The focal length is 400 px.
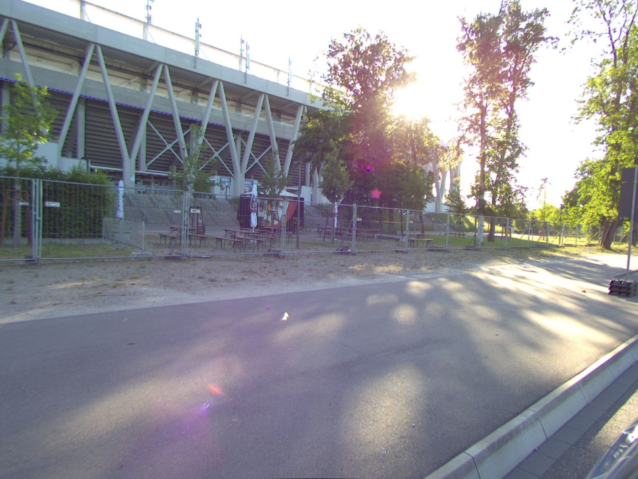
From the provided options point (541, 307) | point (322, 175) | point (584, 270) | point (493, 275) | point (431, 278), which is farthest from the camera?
point (322, 175)

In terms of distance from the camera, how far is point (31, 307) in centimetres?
547

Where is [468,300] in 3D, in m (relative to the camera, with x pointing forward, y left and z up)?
(7.41, -2.79, -1.10)

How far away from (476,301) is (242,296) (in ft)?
14.1

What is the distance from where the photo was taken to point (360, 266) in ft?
40.0

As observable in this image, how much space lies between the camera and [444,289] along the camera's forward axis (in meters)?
8.58

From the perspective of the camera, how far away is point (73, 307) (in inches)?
221

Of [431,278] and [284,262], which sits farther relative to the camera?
[284,262]

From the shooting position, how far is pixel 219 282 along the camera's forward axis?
8067mm

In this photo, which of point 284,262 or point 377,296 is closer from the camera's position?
point 377,296

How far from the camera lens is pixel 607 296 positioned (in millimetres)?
8647

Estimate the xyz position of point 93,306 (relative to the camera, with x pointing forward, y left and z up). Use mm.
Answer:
(5713, 3258, -932)

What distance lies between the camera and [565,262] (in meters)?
16.8

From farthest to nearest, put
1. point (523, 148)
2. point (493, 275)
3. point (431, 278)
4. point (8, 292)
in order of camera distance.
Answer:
point (523, 148) > point (493, 275) > point (431, 278) > point (8, 292)

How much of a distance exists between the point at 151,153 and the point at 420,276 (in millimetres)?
66312

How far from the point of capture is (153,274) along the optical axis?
28.2ft

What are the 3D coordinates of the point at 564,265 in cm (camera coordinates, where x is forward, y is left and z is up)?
(1594, -982, -98)

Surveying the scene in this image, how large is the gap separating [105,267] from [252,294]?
14.8ft

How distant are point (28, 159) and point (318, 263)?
955 centimetres

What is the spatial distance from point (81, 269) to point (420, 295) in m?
7.48

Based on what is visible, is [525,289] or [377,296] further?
[525,289]

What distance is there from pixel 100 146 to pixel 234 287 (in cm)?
6575

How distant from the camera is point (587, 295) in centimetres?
853
